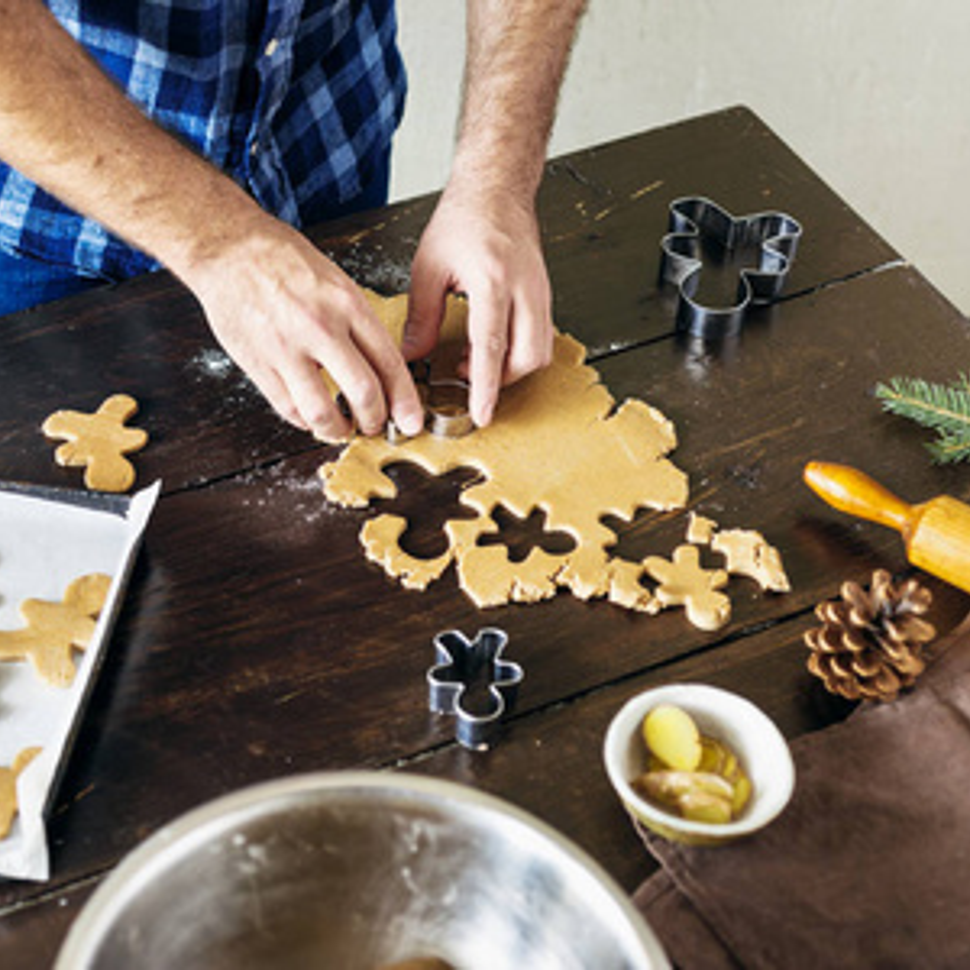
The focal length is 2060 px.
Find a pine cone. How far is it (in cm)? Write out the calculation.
Location: (871, 638)
Opposite edges: (826, 687), (919, 586)
Span in pixels = √((919 - 826)² + (687 - 586)²) = 137 px
True span ≈ 8.8 cm
Depth = focal length × true span / span in pixels = 2060 × 8.8 / 137 = 132.3 cm
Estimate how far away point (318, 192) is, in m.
1.785
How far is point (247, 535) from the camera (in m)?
1.419
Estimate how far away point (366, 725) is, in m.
1.302
